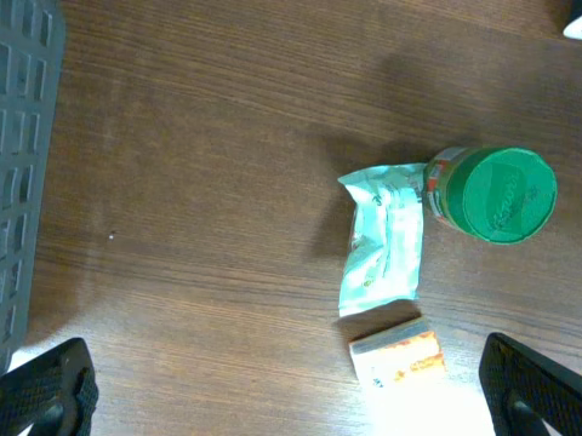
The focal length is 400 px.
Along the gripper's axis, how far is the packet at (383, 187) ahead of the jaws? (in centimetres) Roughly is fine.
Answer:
Around 21 cm
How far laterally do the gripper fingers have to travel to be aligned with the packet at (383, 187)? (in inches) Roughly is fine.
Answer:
Right 3 in
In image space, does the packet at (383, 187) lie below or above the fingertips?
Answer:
Above
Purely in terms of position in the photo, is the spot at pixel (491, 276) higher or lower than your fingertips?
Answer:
Higher
